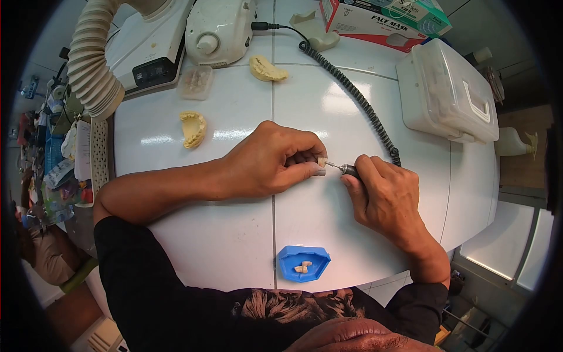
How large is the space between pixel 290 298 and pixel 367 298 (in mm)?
178

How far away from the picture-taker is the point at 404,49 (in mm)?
249

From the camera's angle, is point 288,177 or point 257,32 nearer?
point 288,177

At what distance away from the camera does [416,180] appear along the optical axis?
205mm

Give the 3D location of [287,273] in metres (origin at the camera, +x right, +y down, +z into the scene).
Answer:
(0.007, 0.171, 0.267)

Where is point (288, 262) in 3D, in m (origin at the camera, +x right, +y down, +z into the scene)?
(0.008, 0.149, 0.267)

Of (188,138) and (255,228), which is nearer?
(188,138)

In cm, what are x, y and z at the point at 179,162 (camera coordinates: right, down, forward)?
(-16.6, -1.3, 25.3)

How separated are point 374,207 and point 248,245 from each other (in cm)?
19.6

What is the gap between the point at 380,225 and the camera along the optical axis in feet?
0.69

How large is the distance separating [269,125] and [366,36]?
0.898ft

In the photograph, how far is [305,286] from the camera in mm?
279

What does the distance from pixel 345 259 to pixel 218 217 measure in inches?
8.92

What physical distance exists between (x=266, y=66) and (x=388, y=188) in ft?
0.80

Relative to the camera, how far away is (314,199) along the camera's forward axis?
0.27 meters

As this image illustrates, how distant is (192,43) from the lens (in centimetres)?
19.2

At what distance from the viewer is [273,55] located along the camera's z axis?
10.06 inches

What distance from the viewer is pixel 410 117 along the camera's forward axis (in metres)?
0.25

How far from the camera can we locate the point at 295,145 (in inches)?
7.54

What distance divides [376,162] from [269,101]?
0.18 meters
